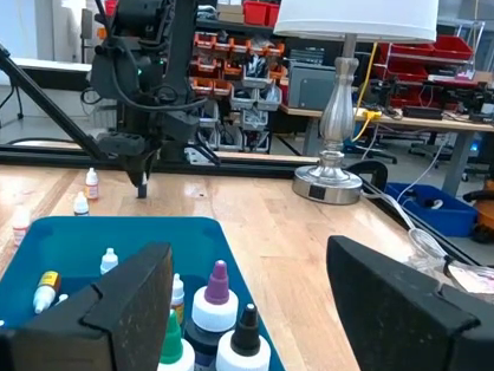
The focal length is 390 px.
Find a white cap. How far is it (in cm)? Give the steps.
Pixel: (242, 370)
Edge pixels: (217, 356), (268, 365)
Size in pixels = √((268 − 217)² + (365 − 356)²) = 52 px
Physical size ≈ 2.6 cm
Distance = focal length × physical size / size in pixels = 390 × 2.6 / 52 = 19.5 cm
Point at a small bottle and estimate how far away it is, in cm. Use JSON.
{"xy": [49, 287], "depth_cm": 35.4}
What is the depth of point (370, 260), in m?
0.086
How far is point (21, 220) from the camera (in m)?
0.485
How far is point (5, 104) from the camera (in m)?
4.353
